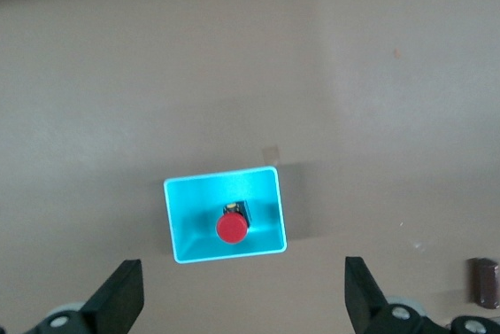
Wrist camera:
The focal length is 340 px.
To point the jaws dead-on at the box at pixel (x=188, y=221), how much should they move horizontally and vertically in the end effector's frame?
4.1 in left, then 3.4 in down.
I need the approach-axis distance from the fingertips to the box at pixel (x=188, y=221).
12.5 in.
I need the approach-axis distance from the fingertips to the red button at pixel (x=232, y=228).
10.0 in.
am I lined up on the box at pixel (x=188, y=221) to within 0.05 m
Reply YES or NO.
NO.
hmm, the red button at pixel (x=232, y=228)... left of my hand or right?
Left.
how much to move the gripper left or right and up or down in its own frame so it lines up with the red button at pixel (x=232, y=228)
1.3 in left, then 2.9 in down.
